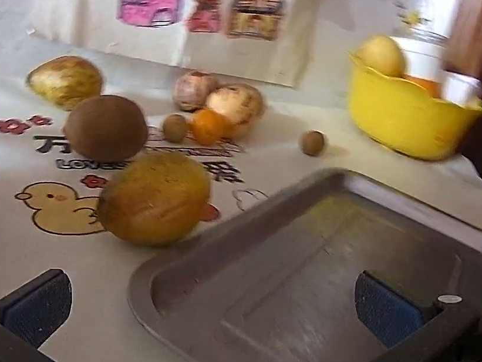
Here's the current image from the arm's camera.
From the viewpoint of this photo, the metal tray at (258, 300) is 27 cm away.
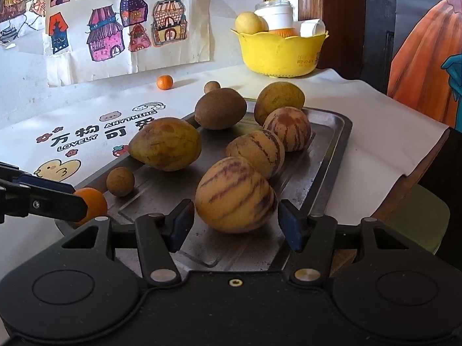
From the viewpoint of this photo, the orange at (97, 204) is 16 cm away.
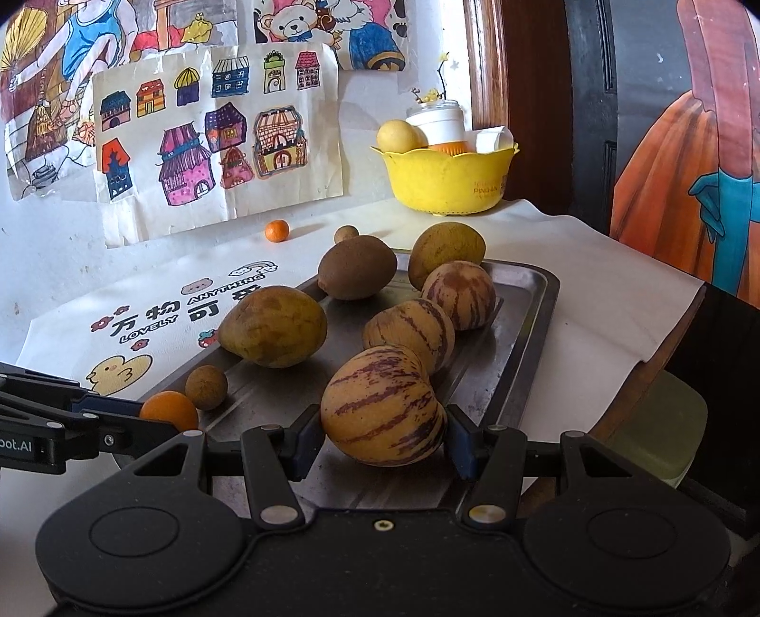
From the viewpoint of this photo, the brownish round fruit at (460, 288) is 22 cm away.
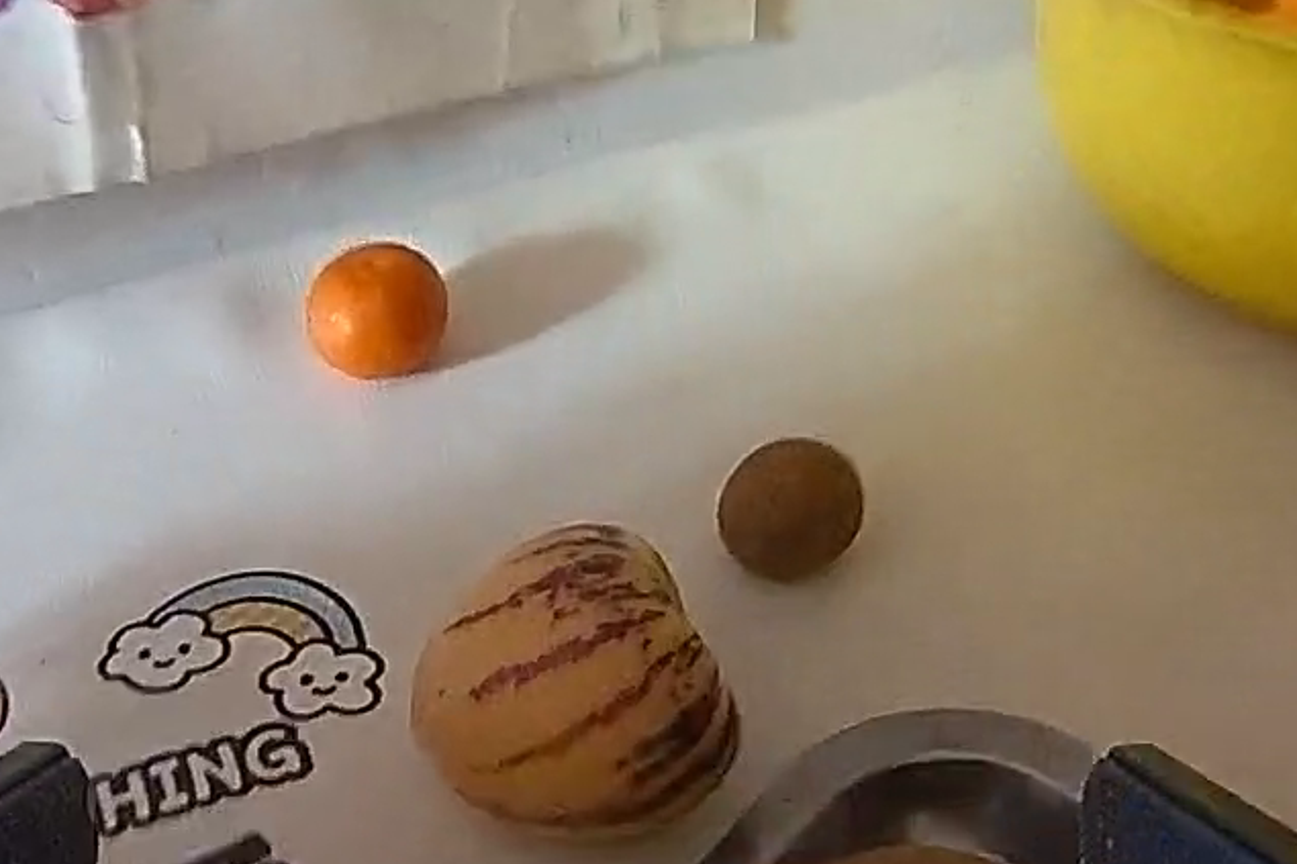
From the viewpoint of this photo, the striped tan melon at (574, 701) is 23 cm away.
